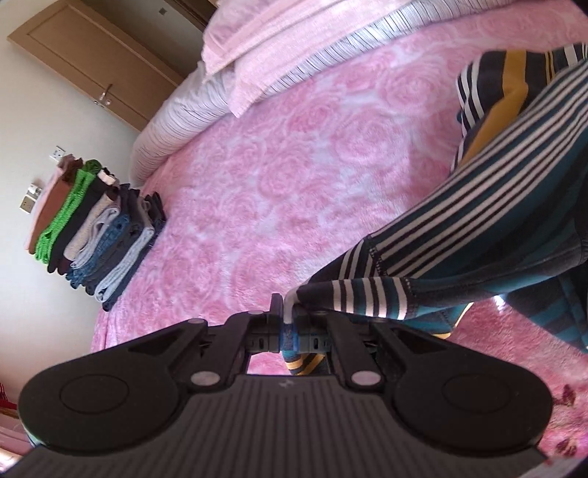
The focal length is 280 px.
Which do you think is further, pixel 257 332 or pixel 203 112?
pixel 203 112

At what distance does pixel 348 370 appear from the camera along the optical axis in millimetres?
63

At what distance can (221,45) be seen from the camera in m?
0.46

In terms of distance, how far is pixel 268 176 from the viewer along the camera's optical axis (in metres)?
0.42

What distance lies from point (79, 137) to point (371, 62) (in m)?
1.99

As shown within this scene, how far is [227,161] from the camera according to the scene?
54.3 centimetres

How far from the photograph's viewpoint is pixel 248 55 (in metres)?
0.47

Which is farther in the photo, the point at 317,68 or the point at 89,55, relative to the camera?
the point at 89,55

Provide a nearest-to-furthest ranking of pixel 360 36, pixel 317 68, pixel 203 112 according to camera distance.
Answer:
1. pixel 360 36
2. pixel 317 68
3. pixel 203 112

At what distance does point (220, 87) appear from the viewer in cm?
54.7

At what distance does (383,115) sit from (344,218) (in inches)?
6.31

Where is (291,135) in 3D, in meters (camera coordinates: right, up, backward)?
(0.003, 0.164, -0.438)

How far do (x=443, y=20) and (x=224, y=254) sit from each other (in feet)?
1.86

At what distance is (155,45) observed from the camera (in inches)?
73.68

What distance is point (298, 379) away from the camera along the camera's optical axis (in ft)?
0.20

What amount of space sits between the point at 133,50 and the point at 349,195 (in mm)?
2354

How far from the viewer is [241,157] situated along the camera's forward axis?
1.674 ft

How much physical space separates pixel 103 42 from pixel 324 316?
249.6cm

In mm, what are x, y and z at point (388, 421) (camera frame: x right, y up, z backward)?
(20, -39, -45)

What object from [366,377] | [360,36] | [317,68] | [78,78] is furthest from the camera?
[78,78]

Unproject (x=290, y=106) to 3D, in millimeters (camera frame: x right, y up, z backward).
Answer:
(0, 244, -492)

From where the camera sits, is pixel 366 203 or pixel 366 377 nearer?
pixel 366 377

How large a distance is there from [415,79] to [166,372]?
43.0 centimetres
